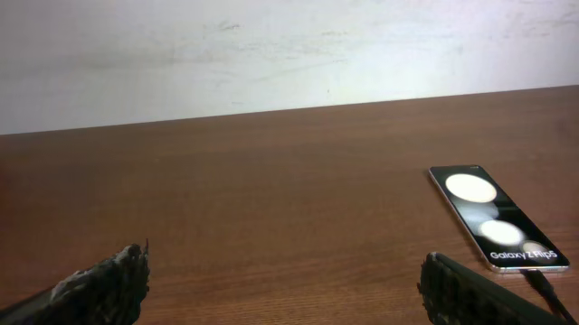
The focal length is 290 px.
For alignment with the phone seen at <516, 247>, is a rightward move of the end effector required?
Yes.
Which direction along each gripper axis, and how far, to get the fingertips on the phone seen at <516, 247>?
22.8cm to the right, 13.2cm down and 15.4cm forward.
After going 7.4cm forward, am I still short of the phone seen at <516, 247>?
Yes.
